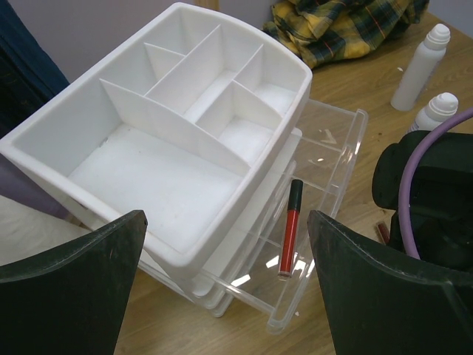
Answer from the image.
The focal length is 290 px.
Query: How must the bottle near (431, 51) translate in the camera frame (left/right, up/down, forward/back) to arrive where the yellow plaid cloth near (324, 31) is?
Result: left 135 millimetres, up 100 millimetres, forward 132 millimetres
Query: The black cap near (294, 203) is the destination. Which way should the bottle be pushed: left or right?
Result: left
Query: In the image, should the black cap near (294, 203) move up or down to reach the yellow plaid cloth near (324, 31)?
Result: up
